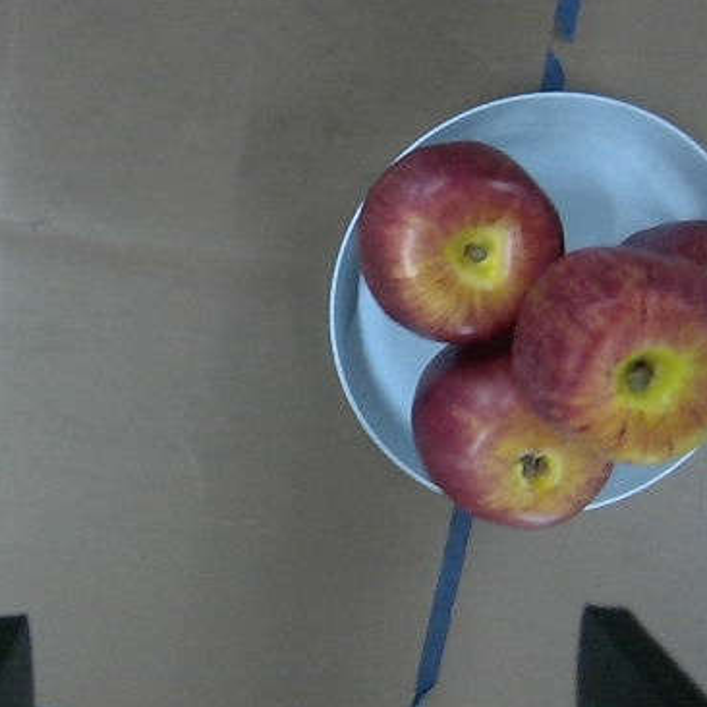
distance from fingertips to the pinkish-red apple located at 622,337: 16.8 centimetres.
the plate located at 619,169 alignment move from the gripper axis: Right: 15.3 centimetres, up: 9.2 centimetres.
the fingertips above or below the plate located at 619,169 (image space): Below.
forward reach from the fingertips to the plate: 23.9 centimetres.
